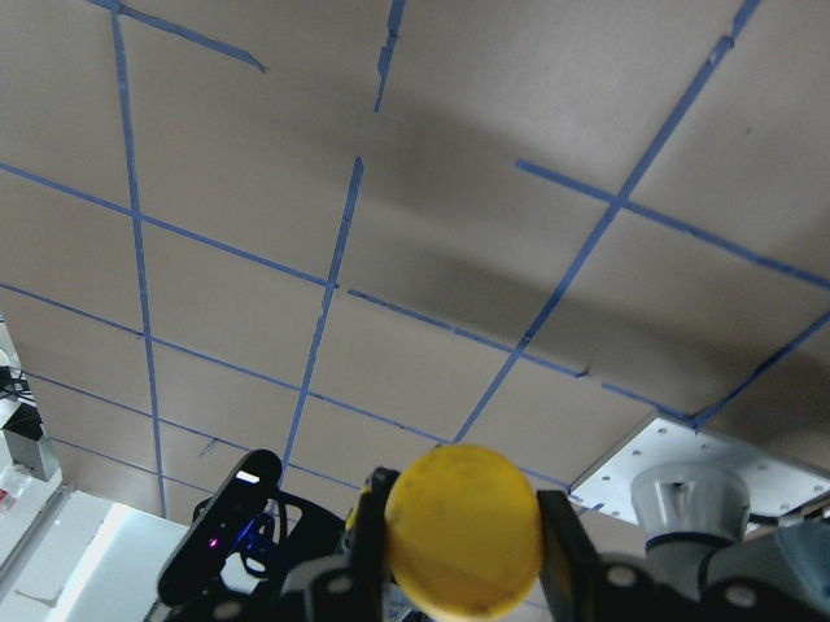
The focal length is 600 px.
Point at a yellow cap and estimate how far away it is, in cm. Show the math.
Location: (462, 508)
Endpoints: (386, 537), (540, 528)
Size in pixels = sqrt((540 - 386)^2 + (537 - 528)^2) = 154 px
Physical size ≈ 3.7 cm
Depth = focal length * physical size / size in pixels = 600 * 3.7 / 154 = 14.4 cm
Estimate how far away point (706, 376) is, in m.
0.697
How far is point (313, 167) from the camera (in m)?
0.605
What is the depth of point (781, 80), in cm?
45.5
